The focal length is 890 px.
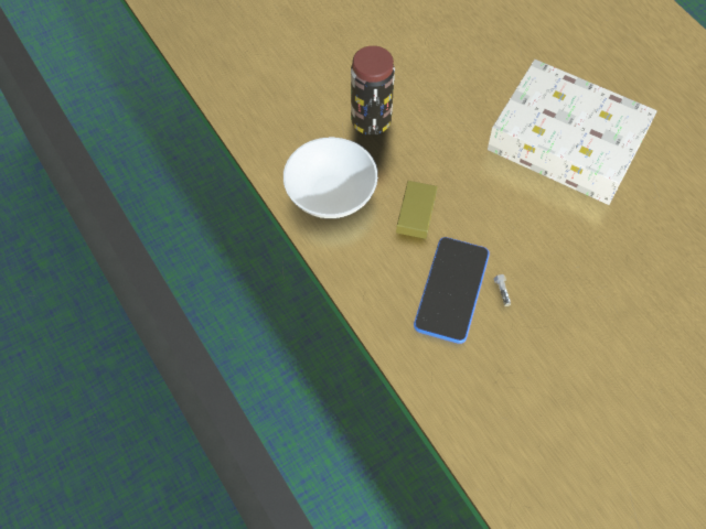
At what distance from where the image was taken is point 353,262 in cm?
131.1

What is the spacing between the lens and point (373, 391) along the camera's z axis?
72.90 inches

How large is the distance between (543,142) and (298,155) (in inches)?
14.66

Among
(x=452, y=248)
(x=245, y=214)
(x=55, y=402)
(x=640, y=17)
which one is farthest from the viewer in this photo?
(x=245, y=214)

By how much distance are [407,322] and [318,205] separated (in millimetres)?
234

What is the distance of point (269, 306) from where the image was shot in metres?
1.944

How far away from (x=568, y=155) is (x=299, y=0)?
56.4cm

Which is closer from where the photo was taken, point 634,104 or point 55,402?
point 634,104

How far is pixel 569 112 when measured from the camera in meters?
1.366

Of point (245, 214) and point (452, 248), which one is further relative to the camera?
point (245, 214)

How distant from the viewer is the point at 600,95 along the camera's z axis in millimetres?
1382

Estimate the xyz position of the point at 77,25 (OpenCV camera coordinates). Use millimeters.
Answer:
(-723, -628, 2328)

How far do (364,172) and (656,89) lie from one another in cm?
51.7

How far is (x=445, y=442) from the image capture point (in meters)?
1.183

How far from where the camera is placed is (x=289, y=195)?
4.309 feet

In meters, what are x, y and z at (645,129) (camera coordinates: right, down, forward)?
(0.447, -0.206, 1.351)

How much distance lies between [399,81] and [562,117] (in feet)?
0.915

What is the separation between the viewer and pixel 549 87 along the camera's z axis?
1.389 metres

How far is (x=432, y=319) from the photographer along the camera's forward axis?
1.259 metres

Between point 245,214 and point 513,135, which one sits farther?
point 245,214

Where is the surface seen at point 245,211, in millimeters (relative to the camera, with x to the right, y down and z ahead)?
(-250, -124, 2060)

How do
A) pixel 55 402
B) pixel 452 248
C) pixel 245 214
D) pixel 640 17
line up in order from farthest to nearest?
pixel 245 214 → pixel 55 402 → pixel 640 17 → pixel 452 248

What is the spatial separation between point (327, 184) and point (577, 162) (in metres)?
0.380
